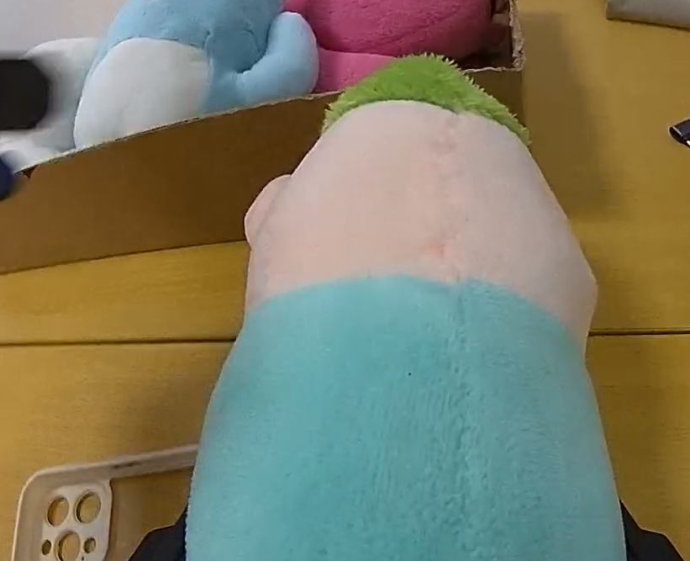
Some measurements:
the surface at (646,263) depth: 8.0 inches
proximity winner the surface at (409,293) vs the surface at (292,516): The surface at (292,516)
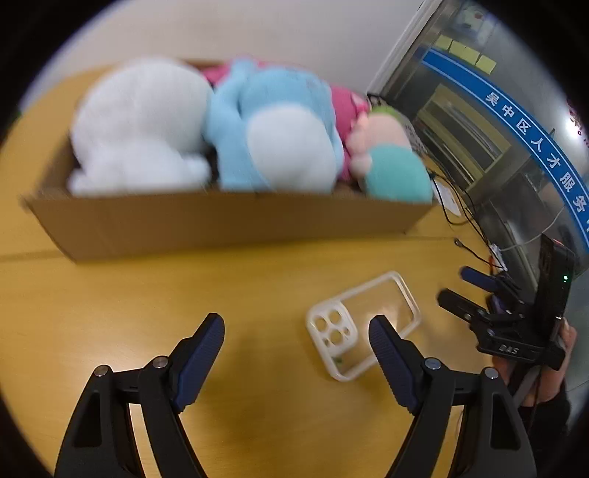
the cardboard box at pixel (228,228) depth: 7.3 inches
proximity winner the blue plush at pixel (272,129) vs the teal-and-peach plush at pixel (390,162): The blue plush
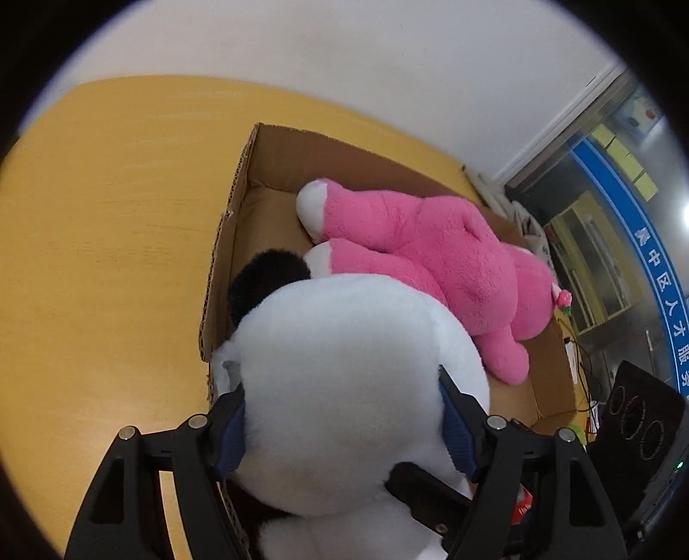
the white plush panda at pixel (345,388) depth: 3.8 inches
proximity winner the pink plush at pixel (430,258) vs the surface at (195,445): The surface at (195,445)
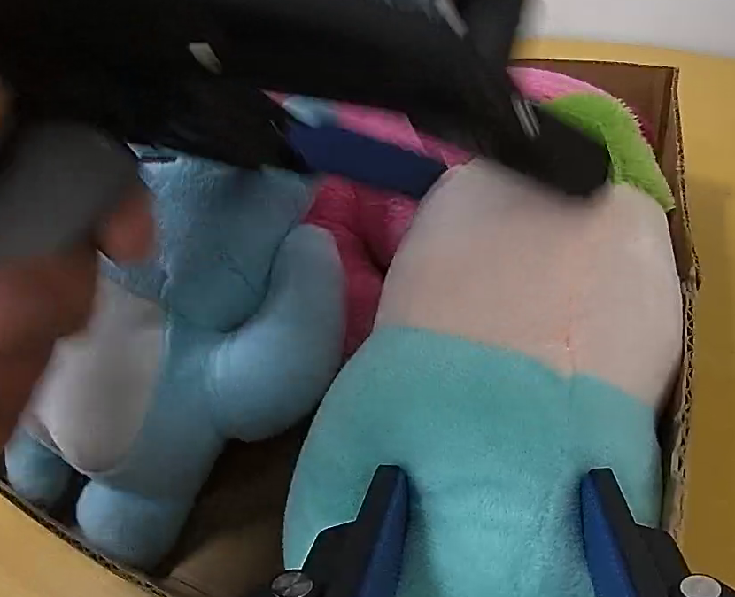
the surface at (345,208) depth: 9.1 inches
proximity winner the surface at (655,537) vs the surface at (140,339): The surface at (655,537)
